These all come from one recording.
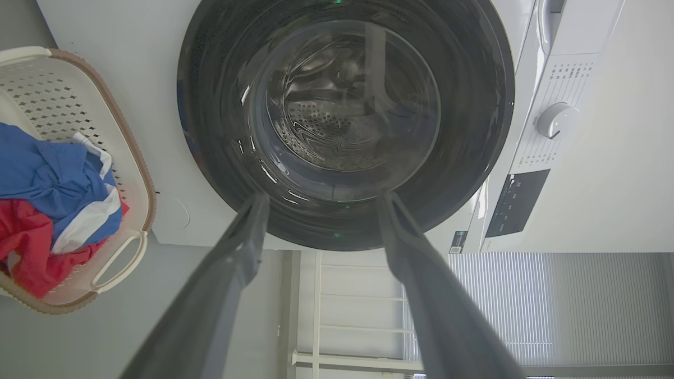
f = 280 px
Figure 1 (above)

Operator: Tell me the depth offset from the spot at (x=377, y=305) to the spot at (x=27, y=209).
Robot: -1.712 metres.
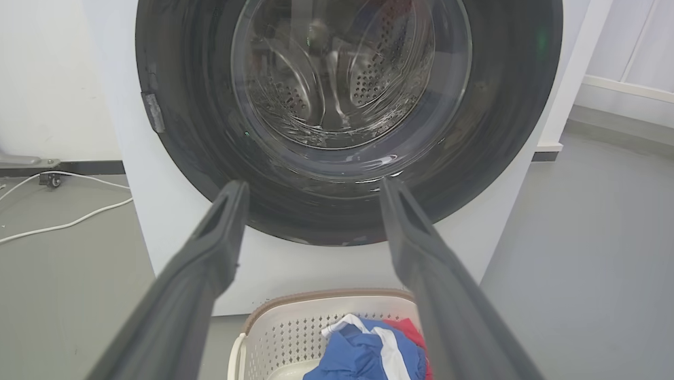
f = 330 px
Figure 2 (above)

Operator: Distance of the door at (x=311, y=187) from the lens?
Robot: 0.485 metres.
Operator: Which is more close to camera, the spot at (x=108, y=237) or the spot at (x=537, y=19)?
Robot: The spot at (x=537, y=19).
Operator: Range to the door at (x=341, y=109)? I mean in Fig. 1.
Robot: 0.479 metres.
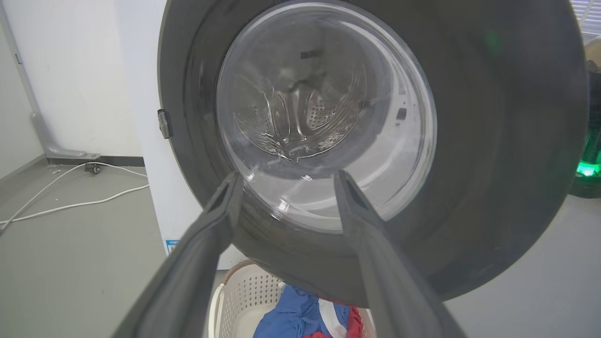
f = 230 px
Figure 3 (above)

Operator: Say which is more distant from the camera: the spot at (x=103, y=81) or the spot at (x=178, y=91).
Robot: The spot at (x=103, y=81).
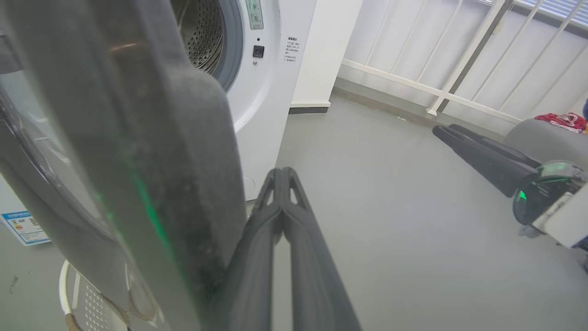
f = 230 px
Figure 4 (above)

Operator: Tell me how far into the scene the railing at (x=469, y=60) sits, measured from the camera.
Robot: 1.542 metres.
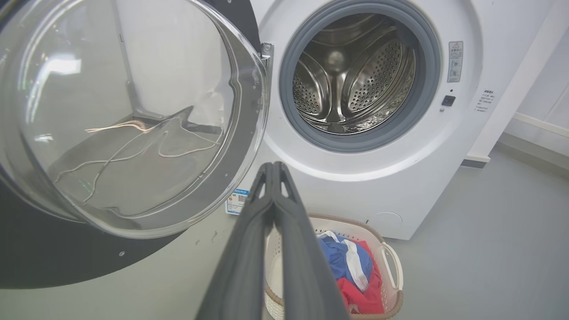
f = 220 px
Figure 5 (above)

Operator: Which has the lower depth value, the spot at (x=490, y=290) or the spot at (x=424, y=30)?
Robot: The spot at (x=424, y=30).
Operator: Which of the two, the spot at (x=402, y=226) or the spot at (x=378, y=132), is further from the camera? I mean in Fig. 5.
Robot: The spot at (x=402, y=226).
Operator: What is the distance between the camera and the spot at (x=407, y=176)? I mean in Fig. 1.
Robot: 0.491 metres.
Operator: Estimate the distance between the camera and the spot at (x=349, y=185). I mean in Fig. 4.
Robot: 0.950 metres.
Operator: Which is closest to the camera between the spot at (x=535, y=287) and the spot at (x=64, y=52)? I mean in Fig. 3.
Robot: The spot at (x=535, y=287).
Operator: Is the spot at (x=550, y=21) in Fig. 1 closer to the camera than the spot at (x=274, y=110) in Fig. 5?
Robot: Yes.
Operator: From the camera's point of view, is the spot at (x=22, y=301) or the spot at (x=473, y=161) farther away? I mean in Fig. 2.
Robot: The spot at (x=22, y=301).
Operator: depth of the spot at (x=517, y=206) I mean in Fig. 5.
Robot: 0.921 metres.
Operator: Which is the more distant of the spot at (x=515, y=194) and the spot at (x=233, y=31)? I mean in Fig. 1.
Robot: The spot at (x=515, y=194).
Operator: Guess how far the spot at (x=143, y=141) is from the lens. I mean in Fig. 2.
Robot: 0.419 metres.
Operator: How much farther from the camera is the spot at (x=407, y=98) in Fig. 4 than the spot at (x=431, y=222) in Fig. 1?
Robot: 1.402 metres.
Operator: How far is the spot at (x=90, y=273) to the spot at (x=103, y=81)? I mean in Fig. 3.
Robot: 0.702 metres.
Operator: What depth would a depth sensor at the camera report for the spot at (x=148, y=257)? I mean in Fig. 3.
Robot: 0.659 metres.
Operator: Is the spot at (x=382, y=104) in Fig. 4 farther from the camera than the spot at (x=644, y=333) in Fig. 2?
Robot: Yes.
